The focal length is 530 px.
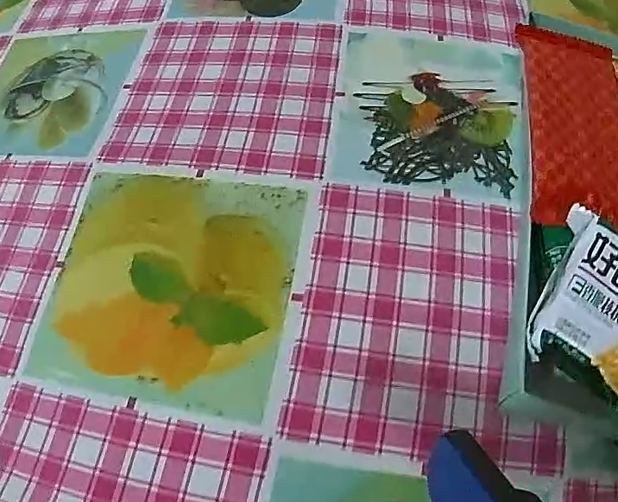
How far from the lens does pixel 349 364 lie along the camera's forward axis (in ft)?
0.708

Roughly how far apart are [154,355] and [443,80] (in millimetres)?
221

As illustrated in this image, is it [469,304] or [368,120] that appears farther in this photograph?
[368,120]

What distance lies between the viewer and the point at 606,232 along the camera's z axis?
0.593 feet

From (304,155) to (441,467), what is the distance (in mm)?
191

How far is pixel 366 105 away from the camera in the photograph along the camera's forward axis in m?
0.287

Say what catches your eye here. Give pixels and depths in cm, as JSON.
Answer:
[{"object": "table", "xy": [193, 105], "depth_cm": 29.2}, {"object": "green-white packet", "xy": [616, 322], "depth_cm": 16.9}, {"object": "tray", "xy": [523, 391], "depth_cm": 17.6}]

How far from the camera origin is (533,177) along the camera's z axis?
0.218 m

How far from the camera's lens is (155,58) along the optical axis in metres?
0.316

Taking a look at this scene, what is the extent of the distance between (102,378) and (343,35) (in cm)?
24.4

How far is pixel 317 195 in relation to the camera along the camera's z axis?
0.258 m

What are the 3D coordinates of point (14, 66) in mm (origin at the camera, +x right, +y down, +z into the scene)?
(-207, -139, 326)

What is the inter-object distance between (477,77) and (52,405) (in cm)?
29.0

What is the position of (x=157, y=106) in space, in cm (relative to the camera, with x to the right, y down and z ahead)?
(-8.6, -8.5, 29.4)

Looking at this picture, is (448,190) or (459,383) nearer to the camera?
(459,383)

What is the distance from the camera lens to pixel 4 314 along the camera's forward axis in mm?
230

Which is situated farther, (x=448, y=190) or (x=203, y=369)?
(x=448, y=190)

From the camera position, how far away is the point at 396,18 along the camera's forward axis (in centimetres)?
32.1
